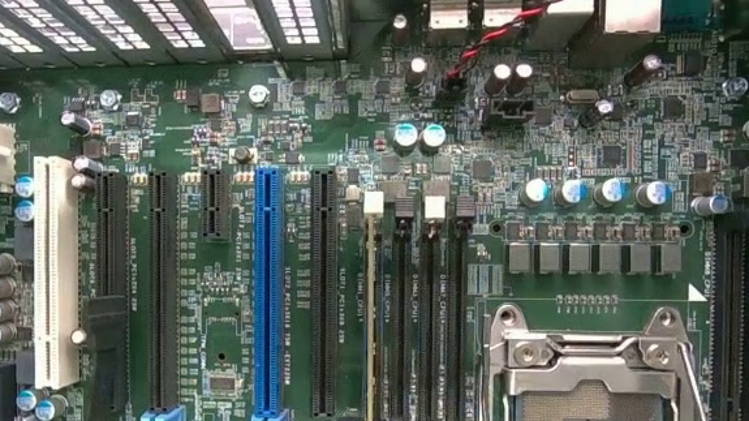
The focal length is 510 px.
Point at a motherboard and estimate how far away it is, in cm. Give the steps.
Position in the image: (334, 241)
Edge pixels: (16, 303), (711, 287)
Apparent size = √((711 − 16)² + (303 − 287)²) = 695 px
Physical size ≈ 26.4 cm
Distance from the camera = focal length × physical size / apparent size = 510 × 26.4 / 695 = 19.4 cm
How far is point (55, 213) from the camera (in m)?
0.19
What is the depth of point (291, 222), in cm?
19.5
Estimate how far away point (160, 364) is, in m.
0.19
